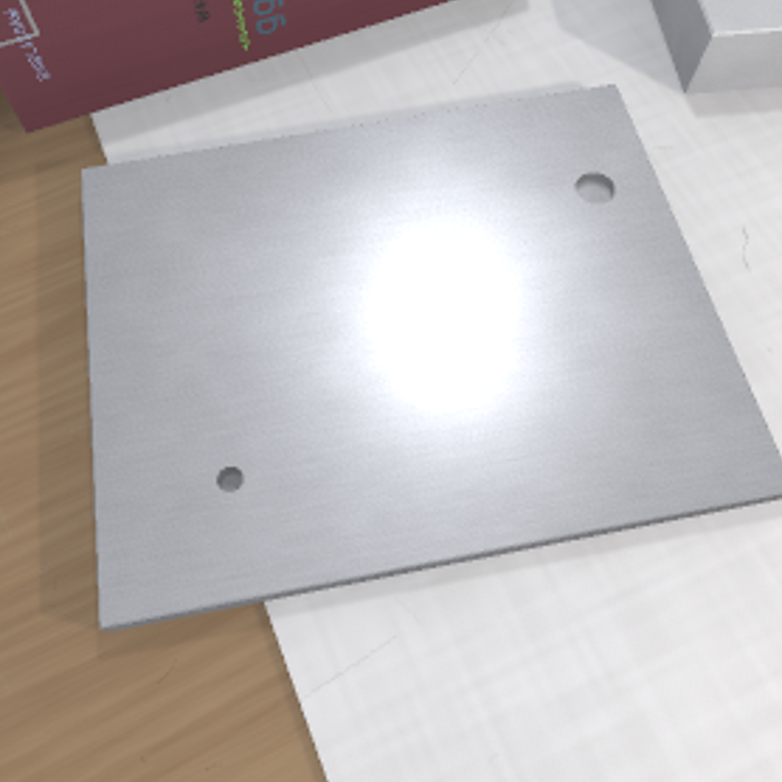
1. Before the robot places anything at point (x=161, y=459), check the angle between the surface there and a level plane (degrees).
0
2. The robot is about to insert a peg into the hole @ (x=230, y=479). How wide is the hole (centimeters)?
0.8
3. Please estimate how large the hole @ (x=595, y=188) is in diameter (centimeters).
1.3
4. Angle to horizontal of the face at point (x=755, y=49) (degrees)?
90
